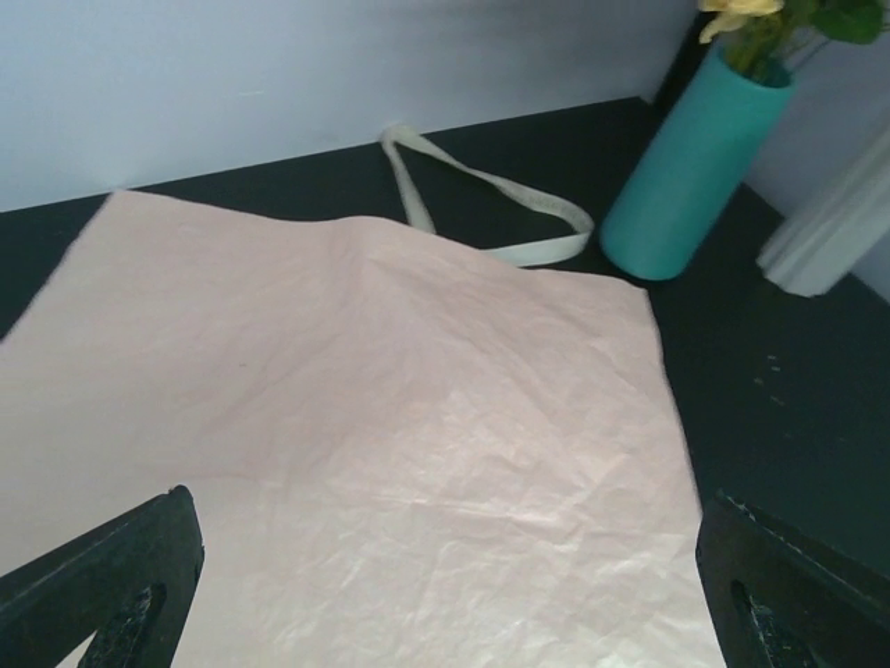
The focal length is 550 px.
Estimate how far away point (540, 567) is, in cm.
37.7
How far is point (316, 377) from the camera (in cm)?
43.4
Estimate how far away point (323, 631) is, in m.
0.332
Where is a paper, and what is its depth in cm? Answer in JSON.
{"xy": [422, 434], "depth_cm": 41.6}
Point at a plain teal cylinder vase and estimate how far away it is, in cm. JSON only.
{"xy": [693, 166], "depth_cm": 47.3}
